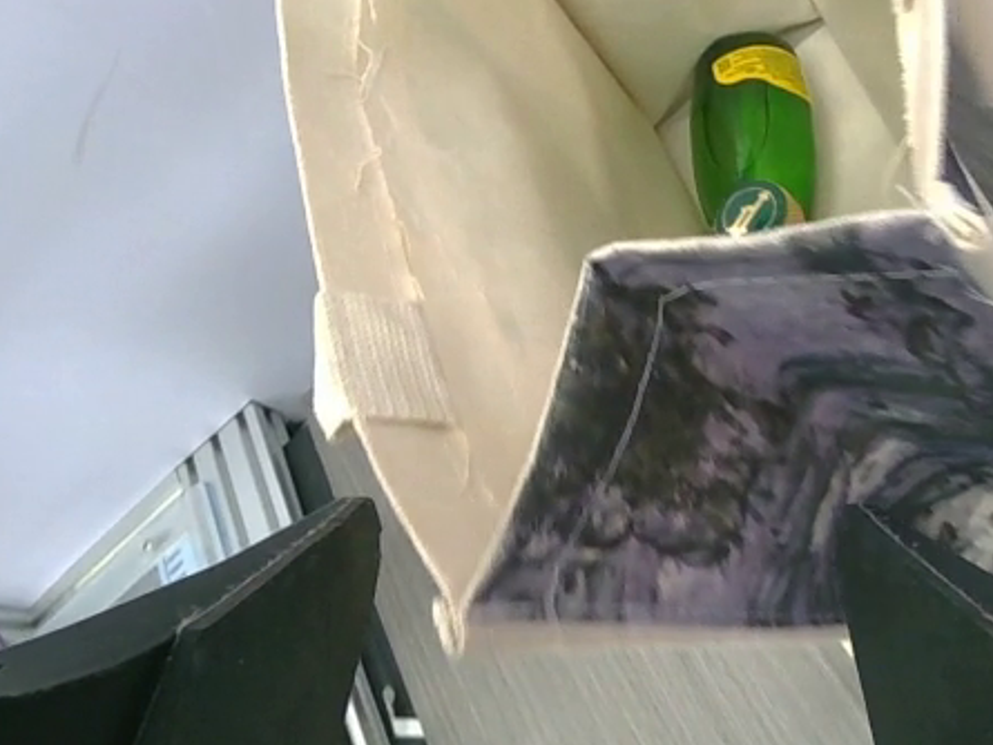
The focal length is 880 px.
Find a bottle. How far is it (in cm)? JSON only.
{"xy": [755, 146], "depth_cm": 44.7}
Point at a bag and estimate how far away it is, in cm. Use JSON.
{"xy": [621, 413], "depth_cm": 18.6}
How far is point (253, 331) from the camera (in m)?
0.62
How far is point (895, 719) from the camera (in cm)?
11.7
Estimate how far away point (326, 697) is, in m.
0.12
